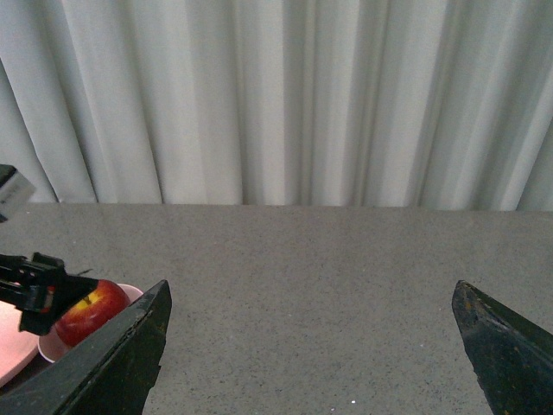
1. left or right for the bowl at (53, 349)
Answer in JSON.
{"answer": "left"}
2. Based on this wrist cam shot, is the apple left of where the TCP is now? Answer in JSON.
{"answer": true}
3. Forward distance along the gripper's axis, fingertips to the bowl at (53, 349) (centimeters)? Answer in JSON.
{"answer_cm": 18.0}
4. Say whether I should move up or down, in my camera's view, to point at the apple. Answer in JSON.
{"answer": "down"}
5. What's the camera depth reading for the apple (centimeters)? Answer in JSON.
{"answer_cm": 37.5}
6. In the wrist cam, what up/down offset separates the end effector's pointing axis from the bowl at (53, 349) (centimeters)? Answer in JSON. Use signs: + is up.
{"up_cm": -26.0}
